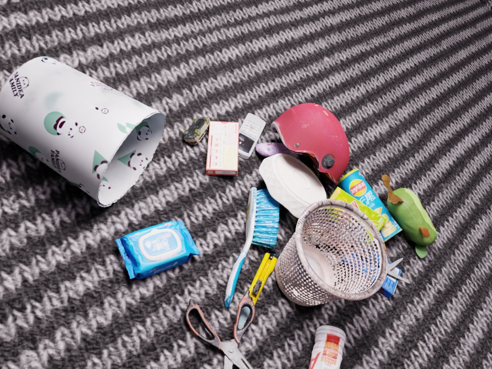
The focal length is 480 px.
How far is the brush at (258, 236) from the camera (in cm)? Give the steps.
Edges: (256, 188), (227, 307)
Real span across the line of sight ~ 28.4 cm
Apparent span = sqrt((256 - 227)**2 + (307 - 188)**2) = 122 px
Depth = focal length * real span / apparent span = 480 * 28.4 / 122 = 111.7 cm
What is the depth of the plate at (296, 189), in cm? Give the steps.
Edges: (265, 158), (302, 212)
Real span across the line of sight ~ 16.7 cm
Apparent span = sqrt((302 - 265)**2 + (212 - 158)**2) = 65 px
Depth = focal length * real span / apparent span = 480 * 16.7 / 65 = 123.3 cm
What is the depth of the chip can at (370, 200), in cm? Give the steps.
Edges: (345, 173), (392, 236)
Real span across the line of sight ~ 21.8 cm
Apparent span = sqrt((392 - 345)**2 + (236 - 173)**2) = 79 px
Depth = focal length * real span / apparent span = 480 * 21.8 / 79 = 132.5 cm
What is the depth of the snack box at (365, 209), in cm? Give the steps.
Edges: (333, 191), (383, 224)
Real span across the line of sight ~ 15.9 cm
Apparent span = sqrt((383 - 333)**2 + (224 - 191)**2) = 60 px
Depth = focal length * real span / apparent span = 480 * 15.9 / 60 = 127.2 cm
